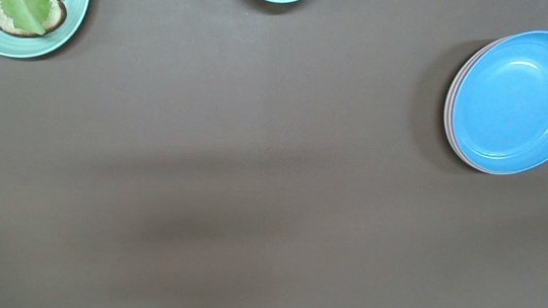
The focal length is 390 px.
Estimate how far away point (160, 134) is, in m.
0.575
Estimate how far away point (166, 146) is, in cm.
58.1
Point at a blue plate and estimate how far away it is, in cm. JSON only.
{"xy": [499, 116], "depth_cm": 57.6}
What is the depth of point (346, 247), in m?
0.637
